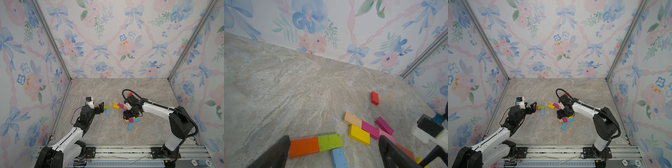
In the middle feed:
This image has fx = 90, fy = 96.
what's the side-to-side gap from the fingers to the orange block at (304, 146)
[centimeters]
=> 6.4 cm to the left
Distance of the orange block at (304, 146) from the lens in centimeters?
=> approx. 19.8 cm
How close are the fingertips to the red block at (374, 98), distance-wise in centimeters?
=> approx. 34.8 cm
